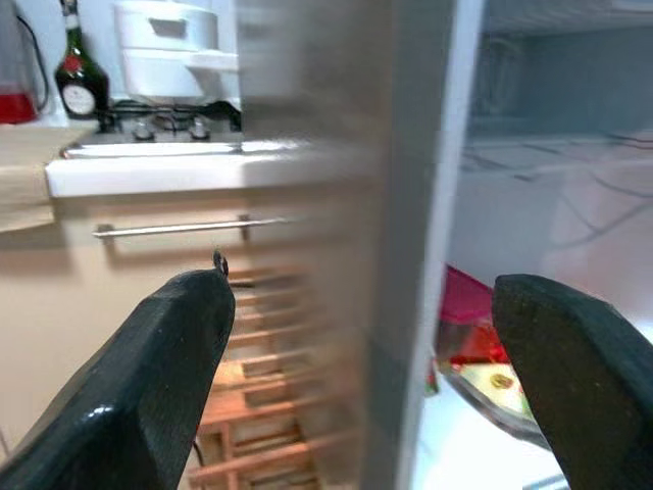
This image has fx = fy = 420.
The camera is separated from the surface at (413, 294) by 17 cm.
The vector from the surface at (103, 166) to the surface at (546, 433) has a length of 54 cm.
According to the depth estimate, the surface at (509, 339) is 9 cm from the camera.
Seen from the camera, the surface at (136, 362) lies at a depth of 6 cm.
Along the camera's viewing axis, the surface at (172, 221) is 55 cm out.
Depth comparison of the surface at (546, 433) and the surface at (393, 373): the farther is the surface at (393, 373).
